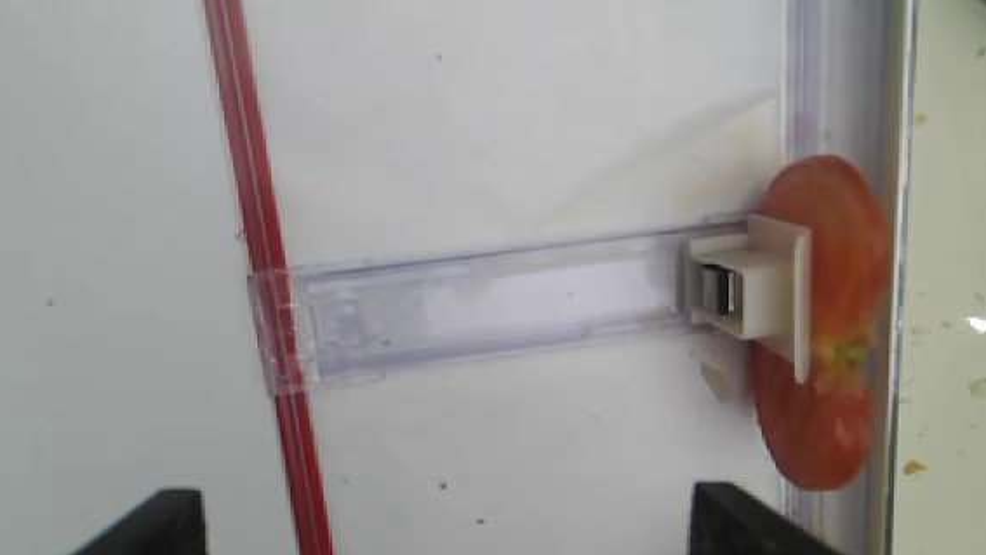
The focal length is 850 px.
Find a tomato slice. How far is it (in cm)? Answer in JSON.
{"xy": [818, 423], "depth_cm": 23.3}
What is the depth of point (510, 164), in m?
0.26
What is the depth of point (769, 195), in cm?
24.4
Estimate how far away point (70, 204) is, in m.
0.25
